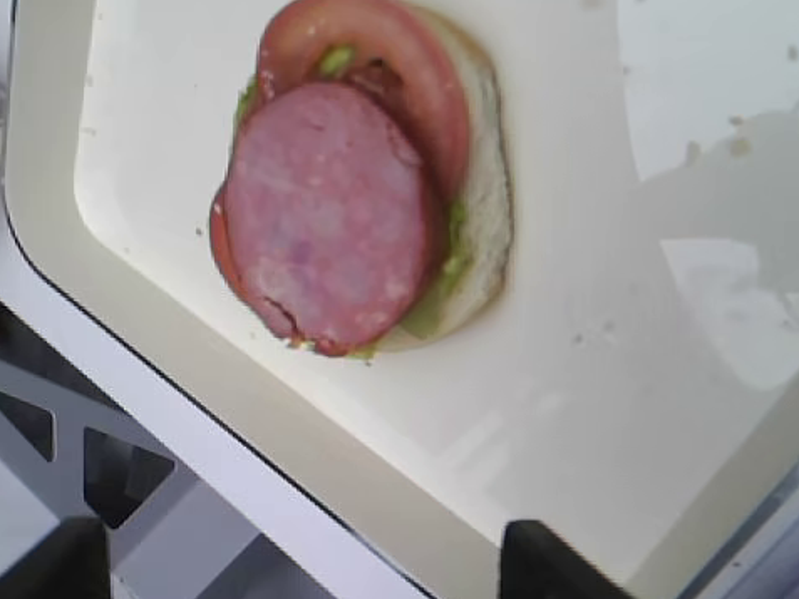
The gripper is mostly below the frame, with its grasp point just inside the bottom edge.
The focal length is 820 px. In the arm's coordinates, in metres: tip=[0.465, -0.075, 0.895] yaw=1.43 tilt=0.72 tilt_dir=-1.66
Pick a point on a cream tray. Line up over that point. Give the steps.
Cream tray: pixel (570, 383)
Where the gripper would land: (613, 353)
Error right in the image: about -0.009 m
Error up in the image: about -0.011 m
Image right, in the arm's axes = (cos(yaw), sin(yaw)) = (cos(1.43), sin(1.43)) = (0.140, 0.990)
Image up, in the arm's axes = (-sin(yaw), cos(yaw)) = (-0.990, 0.140)
Move = error right * image right + error up * image up = -0.009 * (0.140, 0.990) + (-0.011) * (-0.990, 0.140) = (0.010, -0.010) m
Goal = tip + move = (0.465, -0.075) + (0.010, -0.010) = (0.475, -0.085) m
Length of the move = sqrt(0.010^2 + (-0.010)^2) = 0.014 m
Lined up already (within 0.02 m)? 0.014 < 0.02, so yes
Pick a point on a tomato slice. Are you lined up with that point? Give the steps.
Tomato slice: pixel (350, 30)
Where the gripper would land: (613, 353)
Error right in the image: about -0.061 m
Error up in the image: about 0.071 m
Image right, in the arm's axes = (cos(yaw), sin(yaw)) = (cos(1.43), sin(1.43)) = (0.140, 0.990)
Image up, in the arm's axes = (-sin(yaw), cos(yaw)) = (-0.990, 0.140)
Move = error right * image right + error up * image up = -0.061 * (0.140, 0.990) + 0.071 * (-0.990, 0.140) = (-0.079, -0.050) m
Goal = tip + move = (0.465, -0.075) + (-0.079, -0.050) = (0.386, -0.125) m
Length of the move = sqrt((-0.079)^2 + (-0.050)^2) = 0.093 m
Lined up (within 0.02 m)? 0.093 >= 0.02, so no
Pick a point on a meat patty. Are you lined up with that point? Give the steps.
Meat patty: pixel (330, 209)
Where the gripper would land: (613, 353)
Error right in the image: about -0.056 m
Error up in the image: about 0.033 m
Image right, in the arm's axes = (cos(yaw), sin(yaw)) = (cos(1.43), sin(1.43)) = (0.140, 0.990)
Image up, in the arm's axes = (-sin(yaw), cos(yaw)) = (-0.990, 0.140)
Move = error right * image right + error up * image up = -0.056 * (0.140, 0.990) + 0.033 * (-0.990, 0.140) = (-0.041, -0.051) m
Goal = tip + move = (0.465, -0.075) + (-0.041, -0.051) = (0.424, -0.126) m
Length of the move = sqrt((-0.041)^2 + (-0.051)^2) = 0.065 m
Lined up (within 0.02 m)? 0.065 >= 0.02, so no
